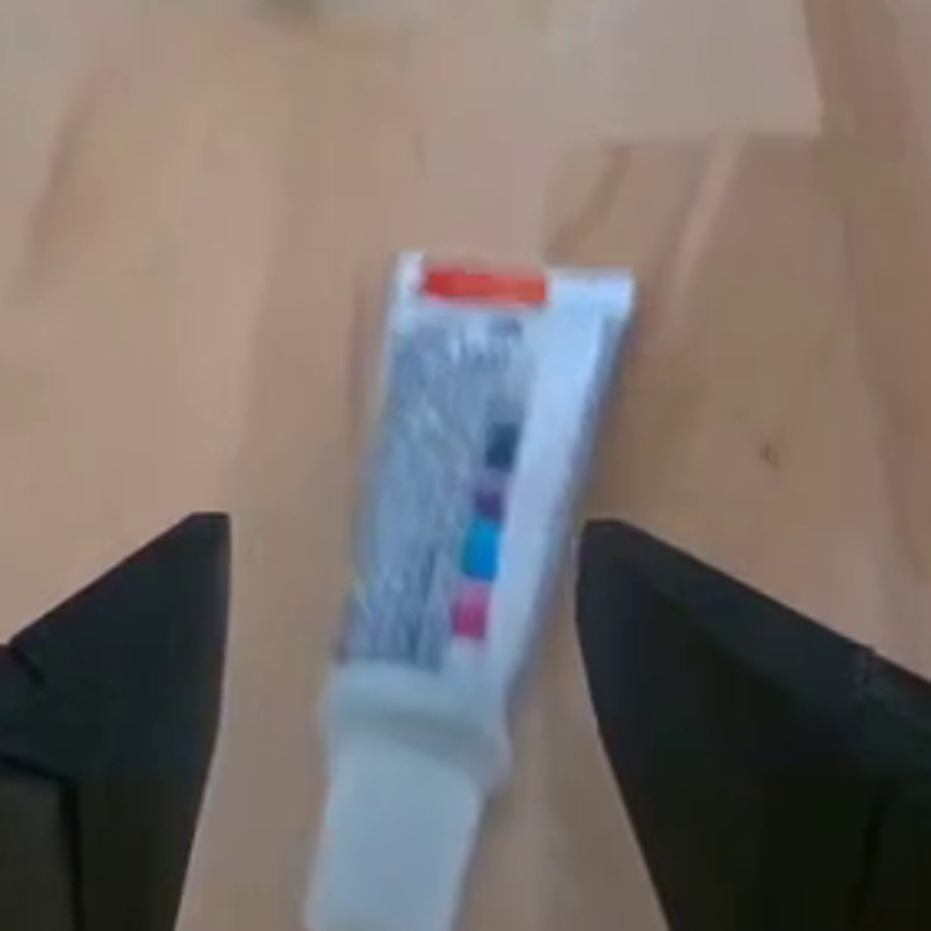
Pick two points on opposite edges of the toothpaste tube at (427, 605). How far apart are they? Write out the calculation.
True size ≈ 2.3 cm
Edges: (348, 592), (541, 624)
Size in pixels = √((541 - 348)² + (624 - 592)²) = 196 px
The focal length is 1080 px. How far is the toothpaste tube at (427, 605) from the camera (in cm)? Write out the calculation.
Distance = focal length · true size / size in pixels = 1080 · 2.3 / 196 = 12.7 cm
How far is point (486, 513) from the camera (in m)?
0.13
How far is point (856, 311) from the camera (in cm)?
15.9
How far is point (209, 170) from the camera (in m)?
0.20
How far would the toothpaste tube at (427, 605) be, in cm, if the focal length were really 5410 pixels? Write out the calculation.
Distance = focal length · true size / size in pixels = 5410 · 2.3 / 196 = 63.5 cm
